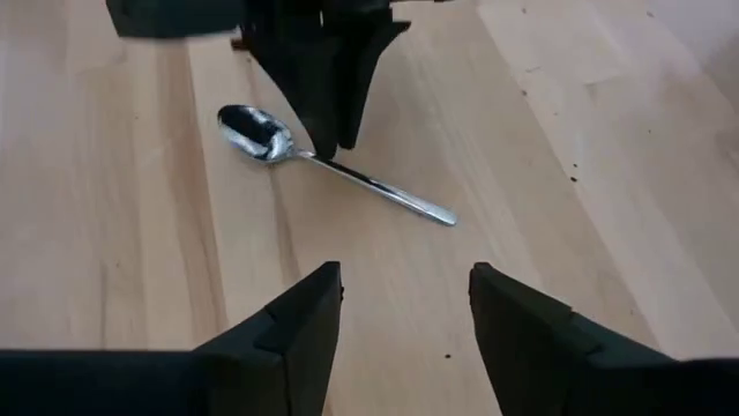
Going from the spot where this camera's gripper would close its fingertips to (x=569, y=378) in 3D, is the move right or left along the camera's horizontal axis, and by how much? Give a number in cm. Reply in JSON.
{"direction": "right", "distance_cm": 2.2}

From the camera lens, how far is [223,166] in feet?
0.848

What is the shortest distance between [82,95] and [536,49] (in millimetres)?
356

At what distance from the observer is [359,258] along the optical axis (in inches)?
9.12

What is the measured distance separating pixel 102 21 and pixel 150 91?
9.7 centimetres

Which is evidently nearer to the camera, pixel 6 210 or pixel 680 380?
pixel 680 380

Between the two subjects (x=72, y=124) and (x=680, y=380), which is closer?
(x=680, y=380)

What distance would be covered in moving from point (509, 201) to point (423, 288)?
0.268 ft

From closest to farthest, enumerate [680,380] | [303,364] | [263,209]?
[680,380], [303,364], [263,209]

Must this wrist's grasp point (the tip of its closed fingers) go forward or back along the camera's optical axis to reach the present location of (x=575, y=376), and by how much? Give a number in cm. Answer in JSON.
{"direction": "back", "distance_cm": 5.0}

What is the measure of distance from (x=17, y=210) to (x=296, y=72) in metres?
0.225

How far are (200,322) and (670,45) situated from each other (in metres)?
0.396

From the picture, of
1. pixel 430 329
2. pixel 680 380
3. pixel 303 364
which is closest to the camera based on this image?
pixel 680 380

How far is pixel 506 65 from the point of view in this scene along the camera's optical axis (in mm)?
286

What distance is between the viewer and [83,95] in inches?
11.23

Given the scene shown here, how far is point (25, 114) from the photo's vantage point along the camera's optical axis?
0.918ft

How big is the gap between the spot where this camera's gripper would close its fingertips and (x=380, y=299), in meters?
0.118

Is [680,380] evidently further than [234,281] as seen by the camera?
No

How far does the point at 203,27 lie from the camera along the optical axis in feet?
0.436

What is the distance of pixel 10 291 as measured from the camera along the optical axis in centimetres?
22.9

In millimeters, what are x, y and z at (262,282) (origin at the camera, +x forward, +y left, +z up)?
(228, 67, -45)

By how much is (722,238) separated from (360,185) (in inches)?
9.09

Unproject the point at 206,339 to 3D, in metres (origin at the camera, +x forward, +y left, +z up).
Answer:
(0.216, 0.097, -0.075)

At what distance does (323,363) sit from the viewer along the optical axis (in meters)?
0.082

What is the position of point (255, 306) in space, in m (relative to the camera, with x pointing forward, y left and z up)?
(0.222, 0.069, -0.058)

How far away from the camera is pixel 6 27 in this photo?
1.031 ft

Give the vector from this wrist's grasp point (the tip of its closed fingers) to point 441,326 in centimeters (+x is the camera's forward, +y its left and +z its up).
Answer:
(10.6, -3.0, -4.9)
